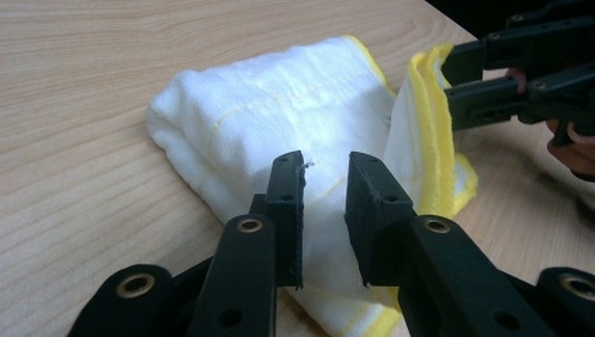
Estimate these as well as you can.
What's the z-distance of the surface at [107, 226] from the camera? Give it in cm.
10.9 cm
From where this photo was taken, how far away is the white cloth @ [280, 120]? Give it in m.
0.131 m
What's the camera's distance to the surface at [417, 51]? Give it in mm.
294 mm
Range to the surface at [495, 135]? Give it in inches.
9.8 in
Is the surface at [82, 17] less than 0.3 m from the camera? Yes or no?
Yes
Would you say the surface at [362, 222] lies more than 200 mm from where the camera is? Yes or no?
No
